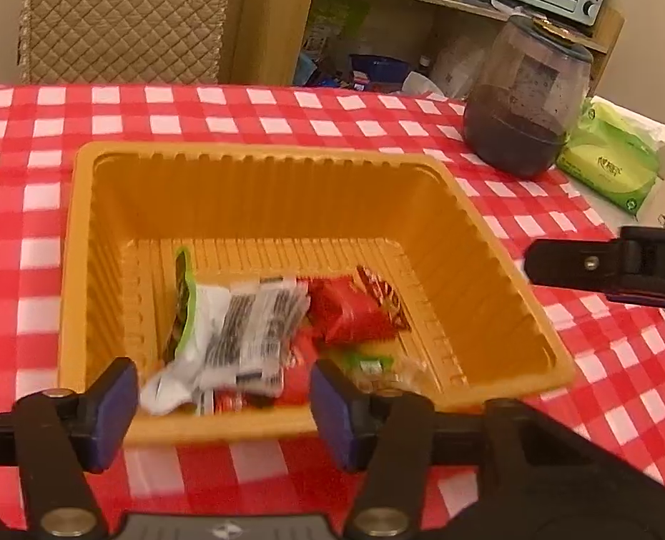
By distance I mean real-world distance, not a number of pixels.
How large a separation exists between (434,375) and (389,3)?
1.280m

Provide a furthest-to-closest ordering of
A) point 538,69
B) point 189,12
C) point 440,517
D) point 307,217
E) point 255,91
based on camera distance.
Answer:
point 189,12 > point 255,91 > point 538,69 > point 307,217 > point 440,517

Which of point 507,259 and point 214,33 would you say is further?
point 214,33

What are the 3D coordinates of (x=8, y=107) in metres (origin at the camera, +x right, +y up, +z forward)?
(-0.302, 0.155, 0.421)

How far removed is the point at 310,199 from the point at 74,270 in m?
0.191

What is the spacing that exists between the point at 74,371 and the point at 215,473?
0.096 metres

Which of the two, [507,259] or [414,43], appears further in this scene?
[414,43]

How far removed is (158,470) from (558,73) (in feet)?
1.681

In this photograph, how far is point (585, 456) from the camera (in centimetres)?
8.0

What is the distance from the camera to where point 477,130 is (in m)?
0.568

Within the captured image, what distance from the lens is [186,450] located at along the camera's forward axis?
0.849 ft

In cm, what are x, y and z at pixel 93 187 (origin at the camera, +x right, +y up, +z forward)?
(-14.0, 4.8, 28.9)

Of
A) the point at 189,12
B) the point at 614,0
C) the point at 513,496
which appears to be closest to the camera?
the point at 513,496

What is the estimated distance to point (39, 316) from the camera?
0.932 feet

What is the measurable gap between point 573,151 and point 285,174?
437mm

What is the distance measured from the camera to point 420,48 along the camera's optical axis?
4.721ft

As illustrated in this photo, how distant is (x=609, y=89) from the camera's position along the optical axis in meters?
1.272

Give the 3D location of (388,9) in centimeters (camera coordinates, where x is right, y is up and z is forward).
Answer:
(18.1, 71.0, 135.2)

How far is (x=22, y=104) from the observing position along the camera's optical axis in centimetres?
43.0

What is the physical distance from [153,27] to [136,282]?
85.1 centimetres

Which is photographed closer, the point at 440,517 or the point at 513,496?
the point at 513,496

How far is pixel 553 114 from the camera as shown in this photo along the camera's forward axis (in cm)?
51.7

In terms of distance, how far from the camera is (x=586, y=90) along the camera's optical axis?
525 millimetres
